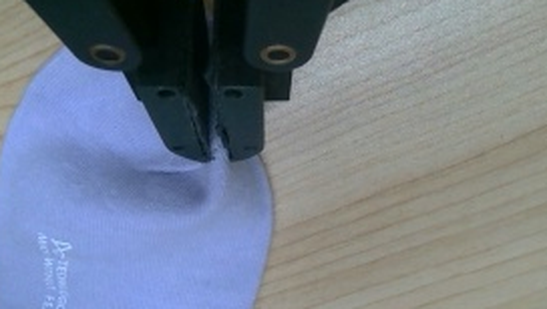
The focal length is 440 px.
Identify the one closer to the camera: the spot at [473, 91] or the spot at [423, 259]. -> the spot at [473, 91]
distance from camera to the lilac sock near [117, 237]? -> 106mm
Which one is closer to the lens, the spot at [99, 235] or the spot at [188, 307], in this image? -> the spot at [99, 235]
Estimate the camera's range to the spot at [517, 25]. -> 104mm
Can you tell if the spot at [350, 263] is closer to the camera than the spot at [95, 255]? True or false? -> false
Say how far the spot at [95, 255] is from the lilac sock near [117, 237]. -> 12mm
